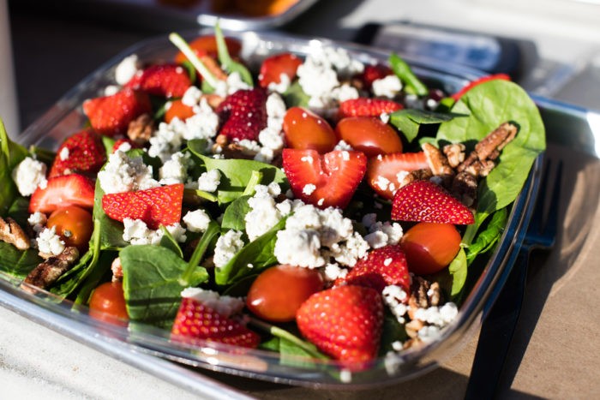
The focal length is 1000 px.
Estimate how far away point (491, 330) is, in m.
0.352
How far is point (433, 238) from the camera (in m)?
0.353
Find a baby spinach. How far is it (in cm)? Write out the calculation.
Position in the image: (512, 157)
Opposite edges: (469, 242), (498, 80)
Size in pixels = √((498 − 469)² + (242 − 80)²) = 165 px
Physical size ≈ 6.7 cm
Distance = focal length × physical size / size in pixels = 1000 × 6.7 / 165 = 40.6 cm
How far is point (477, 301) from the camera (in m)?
0.330
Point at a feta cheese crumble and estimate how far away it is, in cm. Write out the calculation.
Position in the image: (29, 176)
Opposite edges: (21, 194), (36, 160)
Size in pixels = √((36 − 21)² + (194 − 160)²) = 37 px
Physical size ≈ 1.5 cm
Distance = focal length × physical size / size in pixels = 1000 × 1.5 / 37 = 40.5 cm
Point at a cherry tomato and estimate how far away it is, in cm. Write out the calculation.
Position in the image: (282, 291)
Opposite edges: (248, 307), (320, 273)
Size in pixels = √((320 − 248)² + (307 − 273)²) = 80 px
Physical size ≈ 2.6 cm
Distance = focal length × physical size / size in pixels = 1000 × 2.6 / 80 = 32.5 cm
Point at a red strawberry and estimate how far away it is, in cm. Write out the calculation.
Position in the image: (209, 326)
Opposite edges: (175, 317), (260, 340)
Size in pixels = √((260 − 175)² + (340 − 317)²) = 88 px
Physical size ≈ 2.8 cm
Distance = focal length × physical size / size in pixels = 1000 × 2.8 / 88 = 31.8 cm
